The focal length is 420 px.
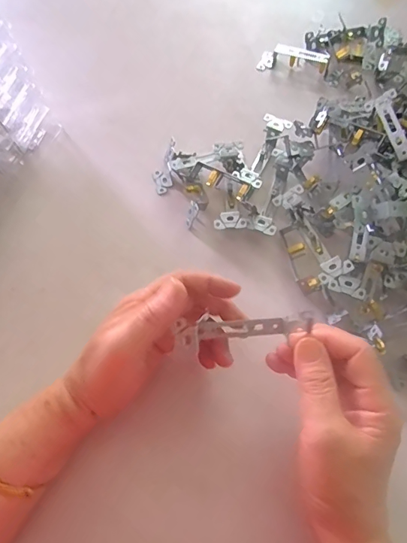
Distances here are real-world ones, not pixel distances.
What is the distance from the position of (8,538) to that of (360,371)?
284mm

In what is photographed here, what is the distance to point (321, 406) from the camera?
0.880 ft

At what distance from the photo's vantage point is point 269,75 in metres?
0.545

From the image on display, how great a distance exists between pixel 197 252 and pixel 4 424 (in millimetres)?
232

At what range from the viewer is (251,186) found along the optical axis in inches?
16.69

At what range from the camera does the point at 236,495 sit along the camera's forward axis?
0.343 meters

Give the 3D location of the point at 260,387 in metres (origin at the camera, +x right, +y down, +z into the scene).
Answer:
(0.051, 0.103, 0.371)

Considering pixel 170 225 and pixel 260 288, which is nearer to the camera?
pixel 260 288

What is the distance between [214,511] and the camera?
0.341 meters

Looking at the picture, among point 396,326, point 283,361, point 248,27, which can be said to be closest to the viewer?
point 283,361

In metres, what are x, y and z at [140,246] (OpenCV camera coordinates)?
(-0.068, -0.027, 0.444)

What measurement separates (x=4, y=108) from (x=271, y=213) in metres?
0.306

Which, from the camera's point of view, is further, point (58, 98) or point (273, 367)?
point (58, 98)

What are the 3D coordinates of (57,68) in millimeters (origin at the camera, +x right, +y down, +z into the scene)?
(-197, -275, 564)

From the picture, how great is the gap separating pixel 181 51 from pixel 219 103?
11.4 cm

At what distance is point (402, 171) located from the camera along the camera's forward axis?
42.5 centimetres

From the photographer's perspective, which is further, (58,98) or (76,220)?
(58,98)

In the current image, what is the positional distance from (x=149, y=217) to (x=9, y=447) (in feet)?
0.842

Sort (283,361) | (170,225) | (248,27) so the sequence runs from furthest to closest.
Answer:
1. (248,27)
2. (170,225)
3. (283,361)

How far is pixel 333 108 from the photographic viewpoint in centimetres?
43.2

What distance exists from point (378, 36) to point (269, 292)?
38.6 centimetres

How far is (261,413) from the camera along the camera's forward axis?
36.4cm

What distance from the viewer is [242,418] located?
0.368m
